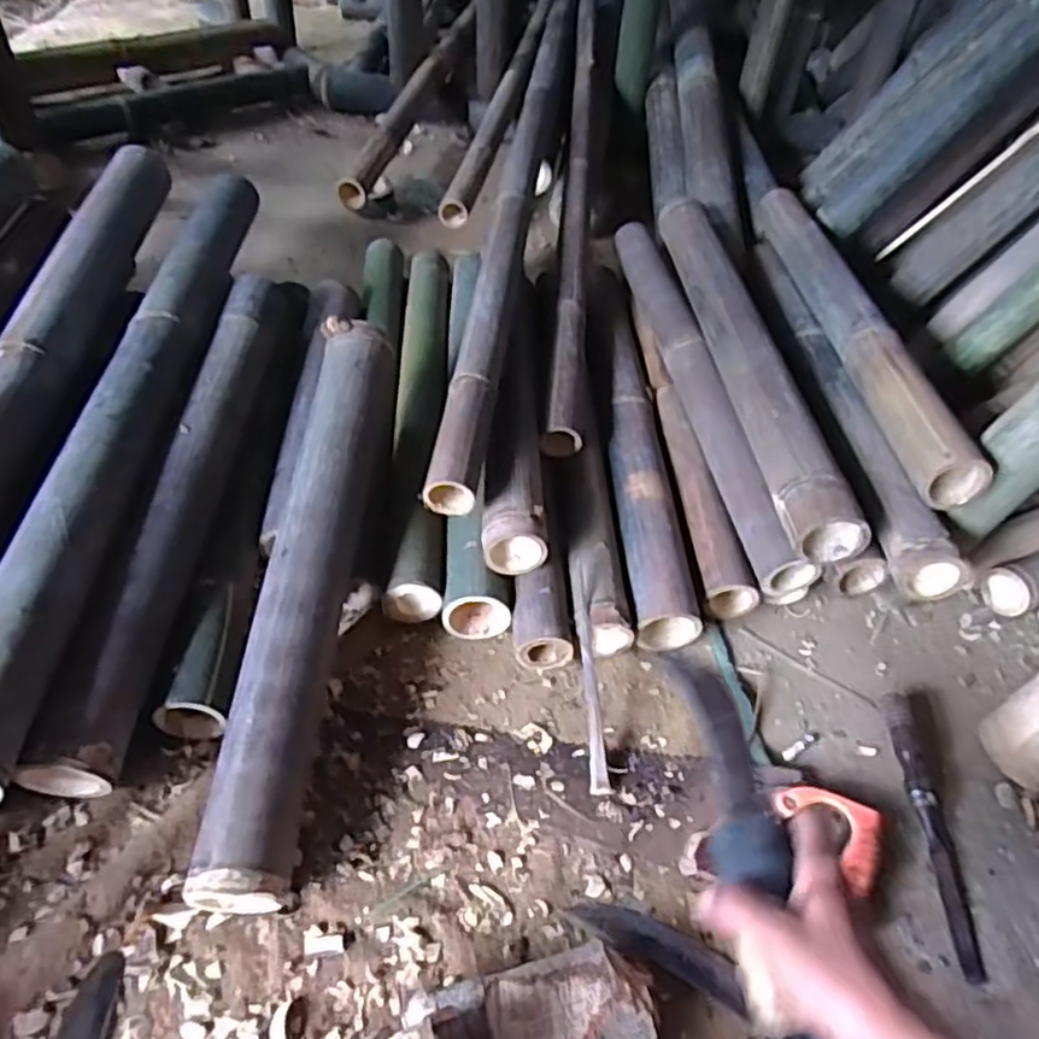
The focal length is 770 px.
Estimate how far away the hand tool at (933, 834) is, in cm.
68.3
